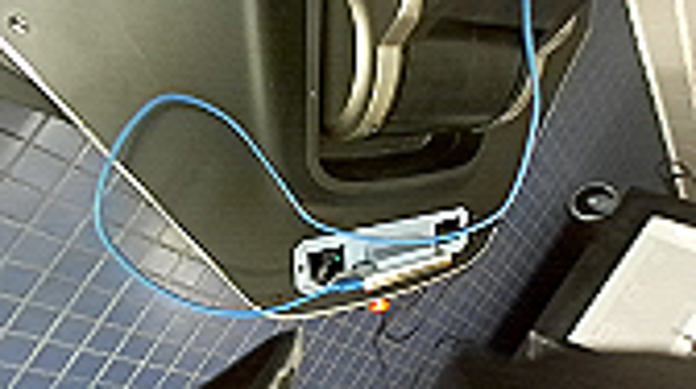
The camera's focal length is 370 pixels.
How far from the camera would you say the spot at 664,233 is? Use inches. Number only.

38.4

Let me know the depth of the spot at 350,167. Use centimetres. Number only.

36.3

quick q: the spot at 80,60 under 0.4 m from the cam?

yes

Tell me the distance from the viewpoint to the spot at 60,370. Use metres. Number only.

0.585

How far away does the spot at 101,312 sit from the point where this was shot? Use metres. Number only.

0.590

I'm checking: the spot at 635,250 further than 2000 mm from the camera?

no

